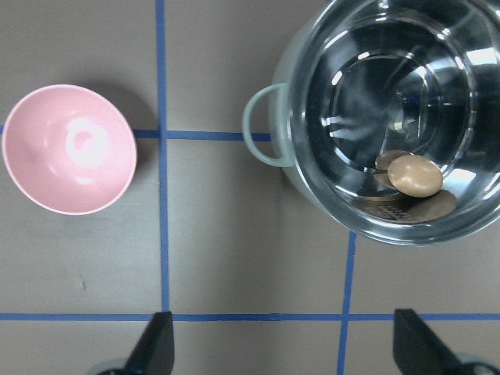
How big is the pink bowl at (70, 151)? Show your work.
True size ≈ 13.4 cm
Edges: (20, 101), (117, 198)
Size in pixels = sqrt((117 - 20)^2 + (198 - 101)^2) = 137 px
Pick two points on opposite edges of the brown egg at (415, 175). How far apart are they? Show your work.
True size ≈ 4.3 cm
Edges: (406, 194), (424, 158)
Size in pixels = sqrt((424 - 406)^2 + (194 - 158)^2) = 40 px
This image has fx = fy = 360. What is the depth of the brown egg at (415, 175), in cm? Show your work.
Depth = focal length * true size / size in pixels = 360 * 4.3 / 40 = 38.7 cm
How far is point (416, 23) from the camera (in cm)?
36.5
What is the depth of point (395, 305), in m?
0.488
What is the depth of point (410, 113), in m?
0.409
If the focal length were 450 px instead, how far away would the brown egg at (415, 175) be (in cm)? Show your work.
Depth = focal length * true size / size in pixels = 450 * 4.3 / 40 = 48.4 cm
